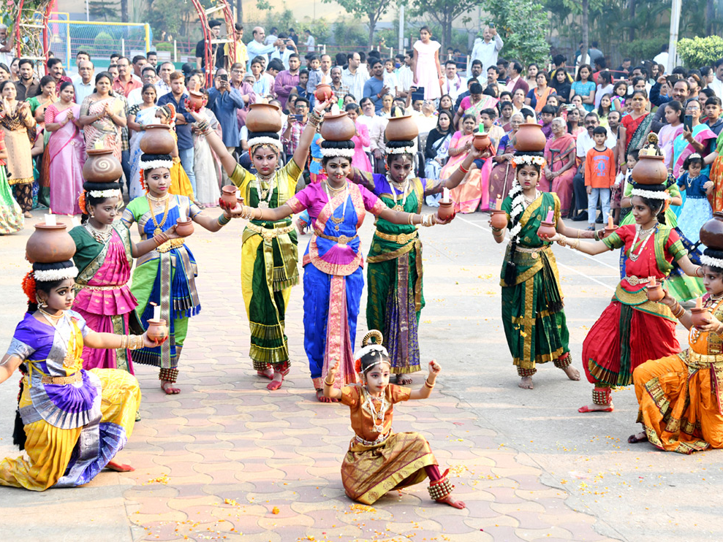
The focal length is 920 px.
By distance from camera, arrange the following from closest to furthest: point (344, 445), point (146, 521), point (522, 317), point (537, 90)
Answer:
point (146, 521) → point (344, 445) → point (522, 317) → point (537, 90)

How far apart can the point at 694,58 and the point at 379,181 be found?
17.2m

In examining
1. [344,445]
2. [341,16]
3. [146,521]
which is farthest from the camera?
[341,16]

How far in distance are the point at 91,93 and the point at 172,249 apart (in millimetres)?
9003

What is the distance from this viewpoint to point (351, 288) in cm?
624

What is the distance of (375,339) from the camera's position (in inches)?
190

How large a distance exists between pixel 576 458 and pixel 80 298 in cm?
305

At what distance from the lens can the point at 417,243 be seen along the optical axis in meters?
6.54

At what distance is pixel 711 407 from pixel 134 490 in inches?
128

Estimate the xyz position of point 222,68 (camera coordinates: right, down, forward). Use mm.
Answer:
(-2561, -3742, 17058)

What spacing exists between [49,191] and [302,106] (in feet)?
13.7

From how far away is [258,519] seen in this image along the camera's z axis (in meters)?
4.42

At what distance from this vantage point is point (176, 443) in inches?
214

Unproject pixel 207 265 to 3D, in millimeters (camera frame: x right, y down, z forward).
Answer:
(-1745, -62, 10463)

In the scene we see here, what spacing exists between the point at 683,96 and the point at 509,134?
266cm

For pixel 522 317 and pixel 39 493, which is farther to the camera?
pixel 522 317

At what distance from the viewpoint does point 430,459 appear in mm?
4563

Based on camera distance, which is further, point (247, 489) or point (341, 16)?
point (341, 16)

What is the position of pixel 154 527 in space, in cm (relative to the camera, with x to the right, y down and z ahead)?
(-97, 120, 432)

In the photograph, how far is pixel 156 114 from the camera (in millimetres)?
6648

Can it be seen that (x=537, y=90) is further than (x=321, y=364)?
Yes

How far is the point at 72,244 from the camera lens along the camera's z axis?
15.5 ft

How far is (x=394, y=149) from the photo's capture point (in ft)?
21.0
